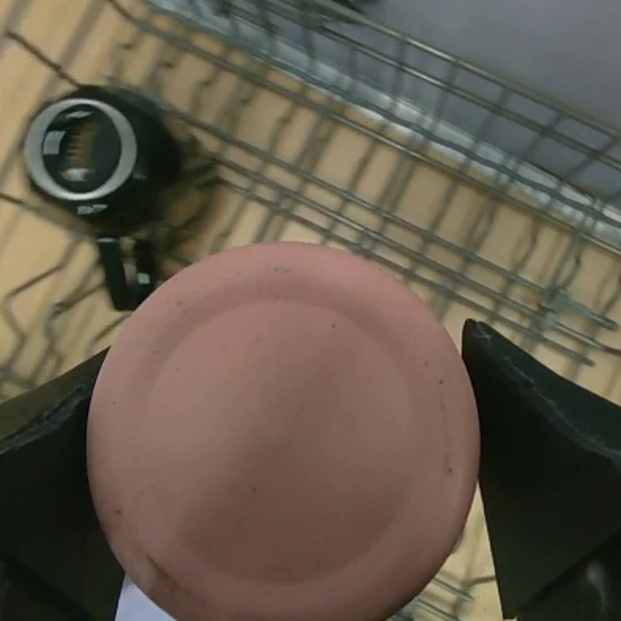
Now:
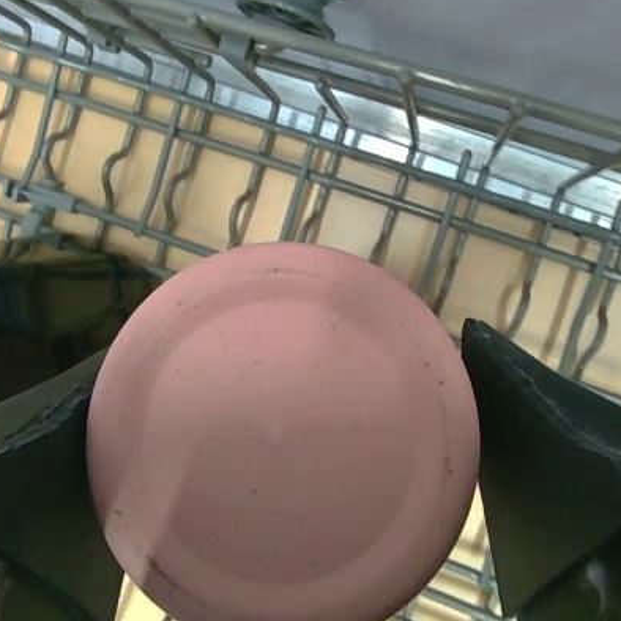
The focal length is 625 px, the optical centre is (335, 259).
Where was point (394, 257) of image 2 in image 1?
[371, 171]
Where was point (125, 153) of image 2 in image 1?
[207, 81]
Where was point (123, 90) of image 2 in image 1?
[214, 43]
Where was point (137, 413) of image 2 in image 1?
moved
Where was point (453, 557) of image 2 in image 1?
hidden
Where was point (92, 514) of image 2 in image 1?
on the gripper
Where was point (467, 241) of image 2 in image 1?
[416, 167]
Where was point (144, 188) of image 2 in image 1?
[217, 105]
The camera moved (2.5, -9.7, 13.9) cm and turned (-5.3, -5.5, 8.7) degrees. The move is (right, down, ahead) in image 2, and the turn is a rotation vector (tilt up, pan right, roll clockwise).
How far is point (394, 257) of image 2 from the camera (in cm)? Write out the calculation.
Match in image 1: (371, 171)
Lens distortion: small
Without the rotation = (371, 171) rotated by (5.3, 5.5, -8.7) degrees = (414, 101)
Shift in y = 101 - 257 = -156 px
Pixels from centre = 101 - 259 = -158 px
Depth = (focal length * move down - pixels from centre * move ahead) / shift = (625 * (-9.7) - (-158) * 13.9) / (-156) = (-6062.5 - (-2196.2)) / (-156) = -3866.3 / (-156) = 24.8 cm
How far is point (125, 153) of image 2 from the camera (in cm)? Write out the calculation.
Match in image 1: (207, 81)
Lens distortion: small
Without the rotation = (207, 81) rotated by (5.3, 5.5, -8.7) degrees = (235, 38)
Shift in y = 38 - 153 = -115 px
Pixels from centre = 38 - 259 = -221 px
Depth = (focal length * move down - pixels from centre * move ahead) / shift = (625 * (-9.7) - (-221) * 13.9) / (-115) = (-6062.5 - (-3071.9)) / (-115) = -2990.6 / (-115) = 26.0 cm
